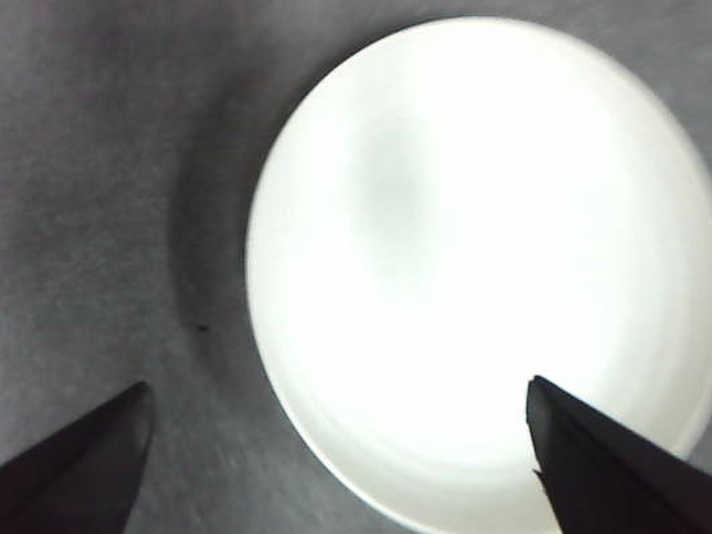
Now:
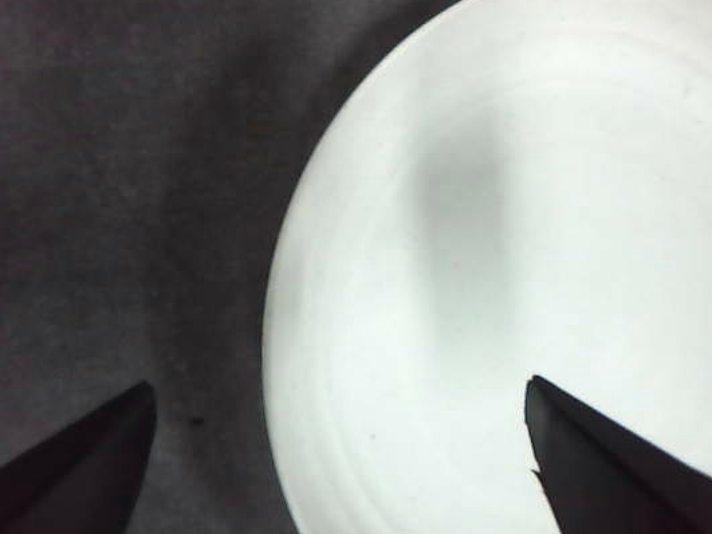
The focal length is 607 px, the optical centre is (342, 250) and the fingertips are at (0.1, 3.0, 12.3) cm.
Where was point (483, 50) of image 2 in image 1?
[397, 76]
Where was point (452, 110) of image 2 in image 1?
[377, 118]
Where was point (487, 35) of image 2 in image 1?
[400, 65]
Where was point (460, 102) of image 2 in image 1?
[383, 113]
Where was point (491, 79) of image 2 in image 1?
[404, 97]
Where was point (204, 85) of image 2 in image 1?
[207, 99]
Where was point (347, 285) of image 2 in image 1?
[307, 236]
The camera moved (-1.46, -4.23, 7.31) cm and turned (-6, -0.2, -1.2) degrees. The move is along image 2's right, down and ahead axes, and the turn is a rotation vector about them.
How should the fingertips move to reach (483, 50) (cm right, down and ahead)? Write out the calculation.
In image 1: (397, 76)
Lens distortion: small
Corrected for the turn = (397, 76) rotated by (6, 0.2, 1.2) degrees = (406, 6)
Disparity in x = 406 - 483 = -77 px
Pixels from centre = 406 - 342 = 64 px
Depth = (focal length * move right - pixels from centre * move ahead) / disparity = (607 * (-1.46) - 64 * 7.31) / (-77) = (-886.22 - 467.84) / (-77) = -1354.06 / (-77) = 17.6 cm
Right of the camera = (x - centre x) * depth / focal length = (483 - 342) * 17.6 / 607 = 4.1 cm
Down from the camera = (y - centre y) * depth / focal length = (50 - 250) * 17.6 / 607 = -5.8 cm
From the fingertips = (right, down, depth) - fingertips = (4.1, -5.8, 17.6) - (0.1, 3.0, 12.3) = (4.0, -8.8, 5.3) cm
Between the fingers? no
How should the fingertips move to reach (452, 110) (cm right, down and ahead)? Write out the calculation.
In image 1: (377, 118)
Lens distortion: small
Corrected for the turn = (377, 118) rotated by (6, 0.2, 1.2) degrees = (384, 50)
Disparity in x = 384 - 452 = -68 px
Pixels from centre = 384 - 342 = 42 px
Depth = (focal length * move right - pixels from centre * move ahead) / disparity = (607 * (-1.46) - 42 * 7.31) / (-68) = (-886.22 - 307.02) / (-68) = -1193.24 / (-68) = 17.5 cm
Right of the camera = (x - centre x) * depth / focal length = (452 - 342) * 17.5 / 607 = 3.2 cm
Down from the camera = (y - centre y) * depth / focal length = (110 - 250) * 17.5 / 607 = -4.0 cm
From the fingertips = (right, down, depth) - fingertips = (3.2, -4.0, 17.5) - (0.1, 3.0, 12.3) = (3.1, -7.0, 5.2) cm
Between the fingers? no
